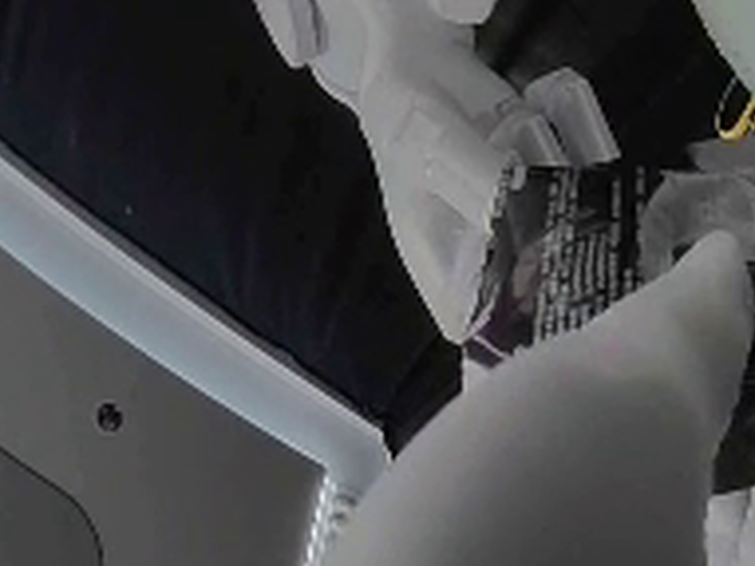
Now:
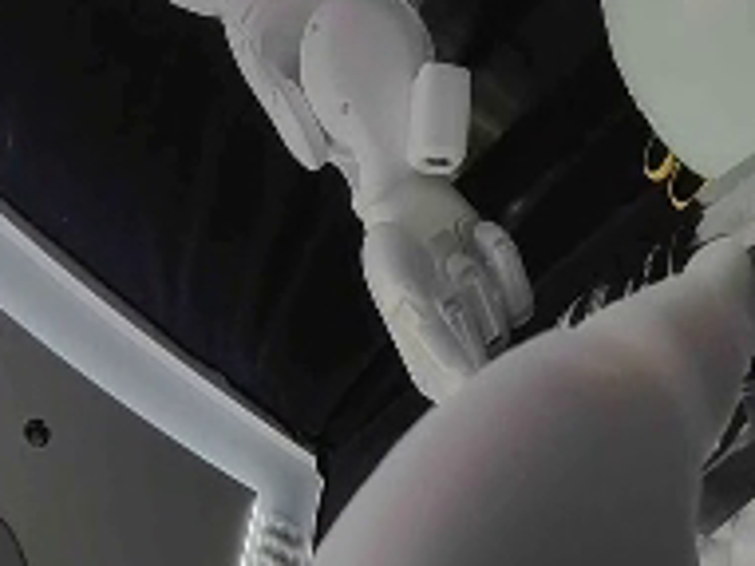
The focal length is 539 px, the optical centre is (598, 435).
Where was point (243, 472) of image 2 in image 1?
[312, 448]
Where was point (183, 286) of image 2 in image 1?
[248, 268]
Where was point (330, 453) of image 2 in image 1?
[396, 428]
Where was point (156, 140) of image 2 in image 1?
[214, 127]
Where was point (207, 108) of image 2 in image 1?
[264, 92]
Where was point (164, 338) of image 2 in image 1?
[231, 320]
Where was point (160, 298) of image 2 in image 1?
[225, 281]
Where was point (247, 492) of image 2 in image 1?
[316, 467]
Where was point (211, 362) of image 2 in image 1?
[278, 341]
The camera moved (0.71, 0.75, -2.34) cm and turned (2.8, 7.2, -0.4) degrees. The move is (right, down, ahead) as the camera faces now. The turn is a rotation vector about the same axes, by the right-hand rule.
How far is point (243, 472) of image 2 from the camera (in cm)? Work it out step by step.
In image 1: (312, 448)
Lens distortion: too large to triangulate
Estimated depth ≈ 149.3 cm
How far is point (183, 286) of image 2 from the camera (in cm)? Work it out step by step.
In image 1: (248, 268)
Lens distortion: too large to triangulate
Estimated depth ≈ 131.6 cm
